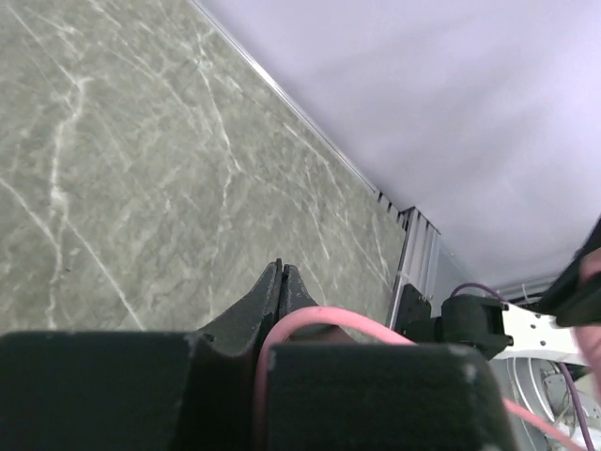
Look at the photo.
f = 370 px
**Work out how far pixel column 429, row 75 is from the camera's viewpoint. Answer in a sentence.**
The image puts pixel column 429, row 75 at a depth of 577mm.

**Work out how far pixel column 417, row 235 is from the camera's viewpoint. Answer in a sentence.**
The image puts pixel column 417, row 235 at a depth of 727mm.

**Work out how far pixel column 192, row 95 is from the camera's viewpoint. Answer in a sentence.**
The image puts pixel column 192, row 95 at a depth of 488mm.

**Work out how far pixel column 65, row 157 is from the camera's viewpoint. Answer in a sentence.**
The image puts pixel column 65, row 157 at a depth of 354mm.

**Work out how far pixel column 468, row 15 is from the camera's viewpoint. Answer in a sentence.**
The image puts pixel column 468, row 15 at a depth of 506mm.

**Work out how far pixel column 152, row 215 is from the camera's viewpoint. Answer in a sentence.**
The image puts pixel column 152, row 215 at a depth of 390mm.

